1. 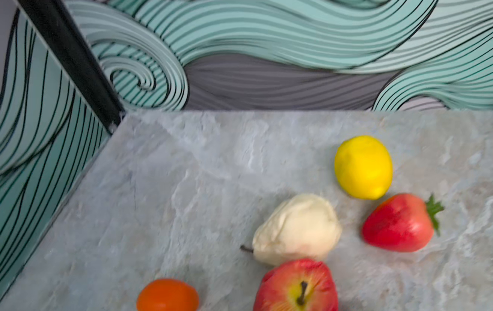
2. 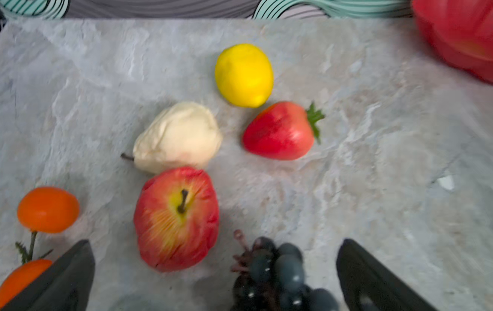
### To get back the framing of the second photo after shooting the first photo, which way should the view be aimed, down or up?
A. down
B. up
A

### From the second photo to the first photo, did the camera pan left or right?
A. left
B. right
A

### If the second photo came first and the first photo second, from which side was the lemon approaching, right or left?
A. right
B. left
B

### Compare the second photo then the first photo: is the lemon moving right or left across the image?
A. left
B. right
B

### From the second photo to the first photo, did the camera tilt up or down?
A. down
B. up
B

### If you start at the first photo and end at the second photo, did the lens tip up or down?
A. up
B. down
B

